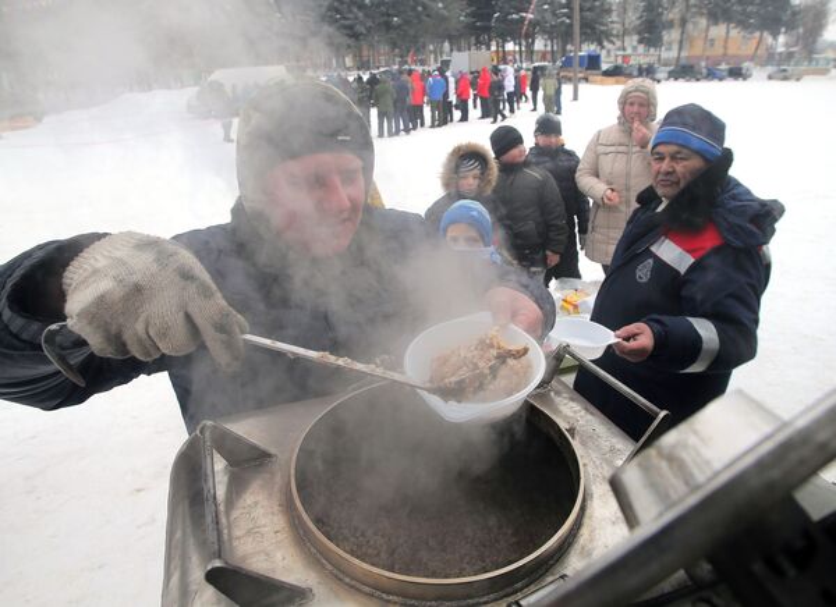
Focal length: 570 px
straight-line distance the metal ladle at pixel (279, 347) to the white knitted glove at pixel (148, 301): 132 mm
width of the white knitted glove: 119 mm
